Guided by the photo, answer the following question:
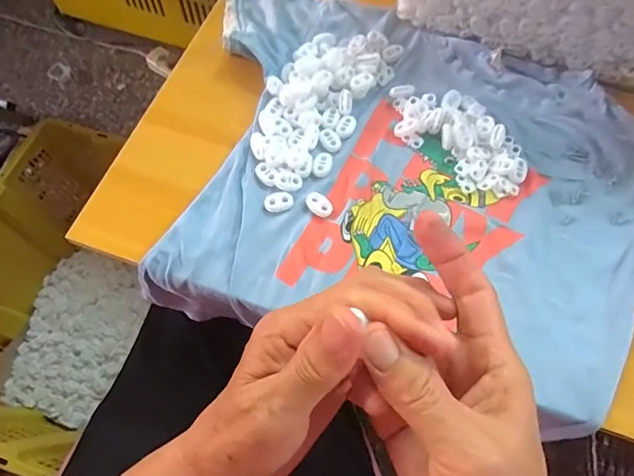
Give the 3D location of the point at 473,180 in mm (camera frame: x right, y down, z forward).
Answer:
(128, -47, 366)

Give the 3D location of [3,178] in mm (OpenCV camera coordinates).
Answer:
(-486, -93, 691)

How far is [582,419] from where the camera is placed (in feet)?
0.96

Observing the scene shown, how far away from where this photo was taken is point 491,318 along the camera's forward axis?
0.21 m

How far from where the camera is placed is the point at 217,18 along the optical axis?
0.44m

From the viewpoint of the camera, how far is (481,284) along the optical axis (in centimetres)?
21.4

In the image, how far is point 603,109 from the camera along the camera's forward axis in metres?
0.39

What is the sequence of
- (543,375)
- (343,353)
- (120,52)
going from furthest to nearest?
(120,52) > (543,375) > (343,353)

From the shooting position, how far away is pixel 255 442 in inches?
7.57

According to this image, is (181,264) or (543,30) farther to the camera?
(543,30)

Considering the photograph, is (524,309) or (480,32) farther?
(480,32)

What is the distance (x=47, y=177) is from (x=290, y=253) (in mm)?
625

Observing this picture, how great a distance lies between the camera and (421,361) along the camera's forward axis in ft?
0.62

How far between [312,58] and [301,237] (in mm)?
172

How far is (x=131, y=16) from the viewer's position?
110.9 cm

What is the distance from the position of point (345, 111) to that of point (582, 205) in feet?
0.69

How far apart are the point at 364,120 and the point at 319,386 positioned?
266 mm

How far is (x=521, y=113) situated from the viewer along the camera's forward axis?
0.40m

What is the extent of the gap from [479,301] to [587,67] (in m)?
0.32

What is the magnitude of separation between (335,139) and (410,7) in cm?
15.6

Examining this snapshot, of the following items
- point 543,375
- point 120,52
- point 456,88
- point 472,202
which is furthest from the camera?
point 120,52

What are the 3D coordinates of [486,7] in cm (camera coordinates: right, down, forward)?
(14.8, -20.1, 39.0)

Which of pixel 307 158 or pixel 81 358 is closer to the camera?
pixel 307 158
